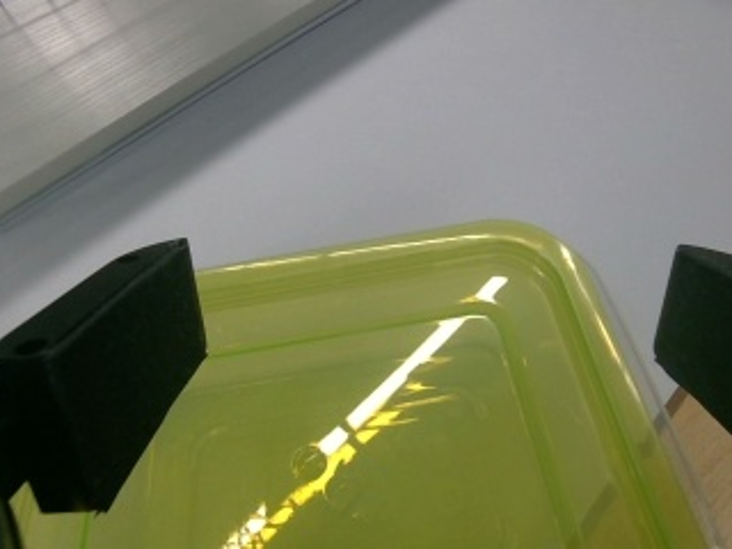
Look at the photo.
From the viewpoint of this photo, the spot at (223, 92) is 262 mm away.
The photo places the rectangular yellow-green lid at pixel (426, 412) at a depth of 162 mm.
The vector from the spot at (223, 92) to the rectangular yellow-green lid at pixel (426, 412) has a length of 196 mm.
